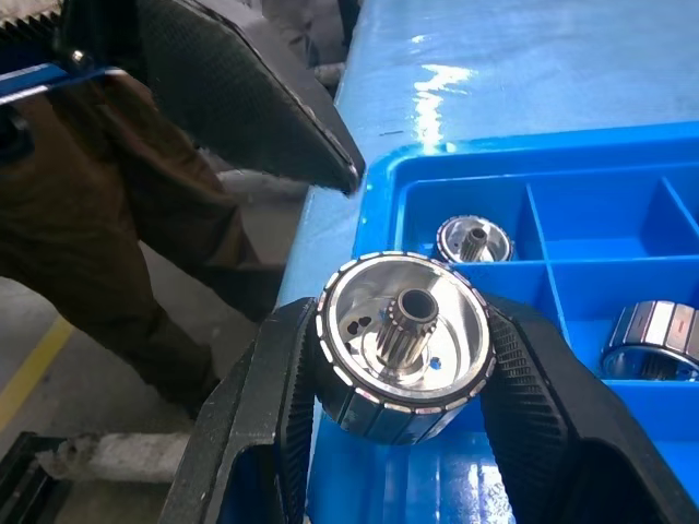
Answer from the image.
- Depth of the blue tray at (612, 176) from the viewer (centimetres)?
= 17.3
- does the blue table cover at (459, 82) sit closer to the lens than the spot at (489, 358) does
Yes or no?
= No.
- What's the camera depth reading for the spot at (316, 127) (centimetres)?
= 7.9
